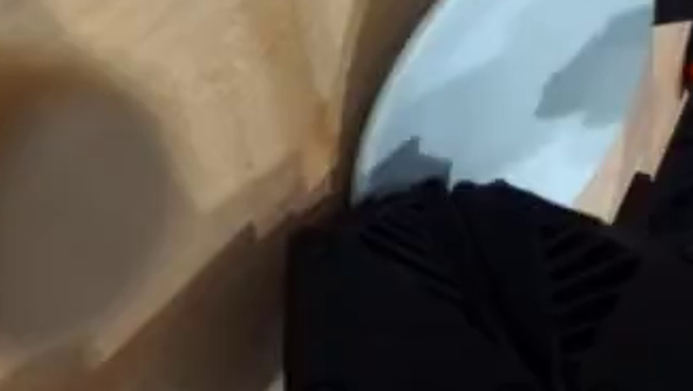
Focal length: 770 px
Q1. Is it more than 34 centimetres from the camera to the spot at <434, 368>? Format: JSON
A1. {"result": false}

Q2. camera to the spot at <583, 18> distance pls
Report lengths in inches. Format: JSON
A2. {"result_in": 8.0}

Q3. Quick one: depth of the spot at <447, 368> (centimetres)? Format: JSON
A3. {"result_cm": 13.6}

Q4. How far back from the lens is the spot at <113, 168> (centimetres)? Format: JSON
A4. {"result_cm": 11.6}

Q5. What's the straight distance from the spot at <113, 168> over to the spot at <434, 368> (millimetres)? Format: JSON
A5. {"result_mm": 64}

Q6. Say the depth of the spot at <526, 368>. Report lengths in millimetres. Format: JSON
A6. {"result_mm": 138}

